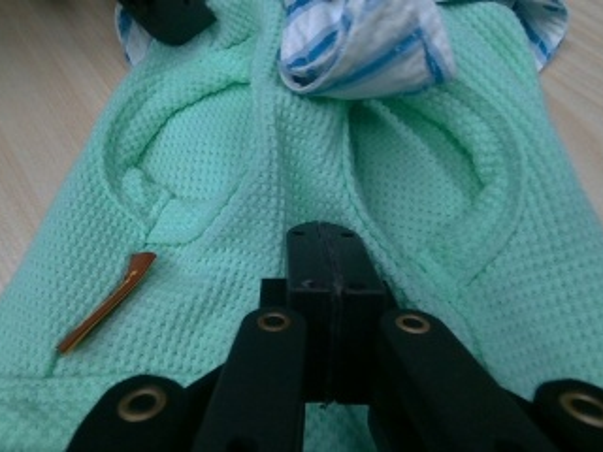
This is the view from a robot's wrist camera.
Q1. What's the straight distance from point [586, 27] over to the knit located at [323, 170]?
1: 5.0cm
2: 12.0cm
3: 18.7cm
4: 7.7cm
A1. 2: 12.0cm

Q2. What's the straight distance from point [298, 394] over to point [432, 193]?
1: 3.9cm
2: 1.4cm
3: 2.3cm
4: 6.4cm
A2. 4: 6.4cm

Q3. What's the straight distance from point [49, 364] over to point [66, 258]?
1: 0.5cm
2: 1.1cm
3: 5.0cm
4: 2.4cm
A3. 4: 2.4cm

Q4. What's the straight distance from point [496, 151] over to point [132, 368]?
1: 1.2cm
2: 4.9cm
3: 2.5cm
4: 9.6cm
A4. 4: 9.6cm

